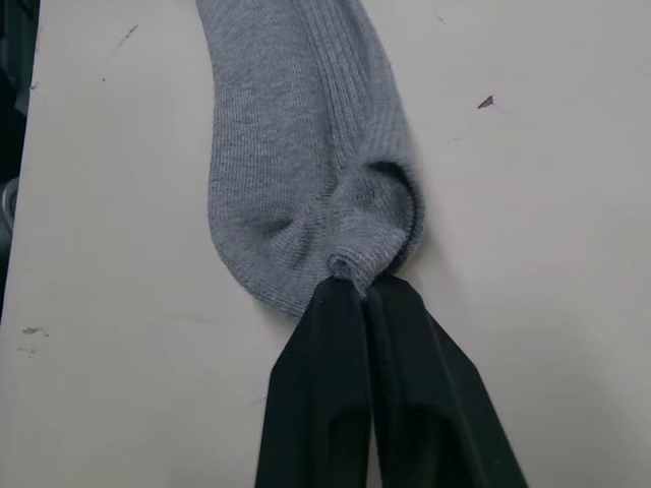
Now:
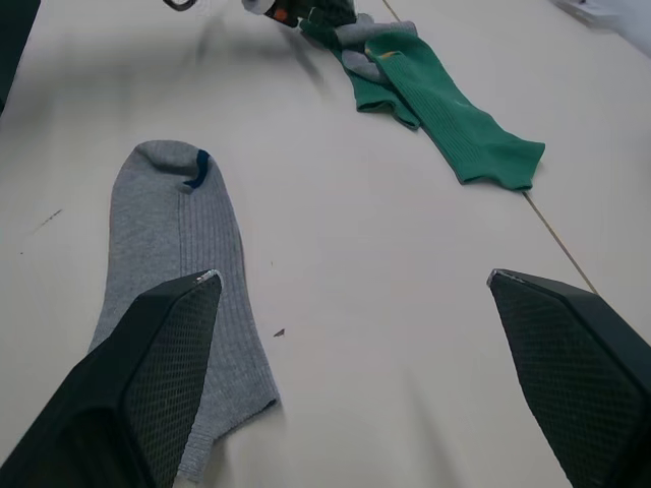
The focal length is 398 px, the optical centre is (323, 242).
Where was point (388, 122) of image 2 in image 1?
out of view
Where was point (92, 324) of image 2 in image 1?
[209, 138]
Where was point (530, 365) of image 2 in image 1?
on the gripper
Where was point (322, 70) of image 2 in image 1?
out of view
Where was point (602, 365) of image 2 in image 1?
on the gripper
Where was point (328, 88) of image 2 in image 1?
out of view
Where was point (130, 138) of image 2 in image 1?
out of view
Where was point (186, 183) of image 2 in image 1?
out of view
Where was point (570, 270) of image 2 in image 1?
out of view
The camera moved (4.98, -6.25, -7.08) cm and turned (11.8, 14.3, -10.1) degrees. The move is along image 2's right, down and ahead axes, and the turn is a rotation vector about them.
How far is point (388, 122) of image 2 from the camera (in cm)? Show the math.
Match in image 1: out of view, so can't triangulate
Estimated depth: about 37.2 cm
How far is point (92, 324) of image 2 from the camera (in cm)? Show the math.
Match in image 1: (209, 138)
Lens distortion: small
Corrected for the turn = (209, 138) rotated by (-11.8, -14.3, 10.1) degrees = (113, 188)
Parallax in y = 188 - 324 = -136 px
Pixels from centre = 188 - 242 = -54 px
Depth = (focal length * move down - pixels from centre * move ahead) / parallax = (398 * (-6.25) - (-54) * (-7.08)) / (-136) = (-2487.5 - 382.32) / (-136) = -2869.82 / (-136) = 21.1 cm
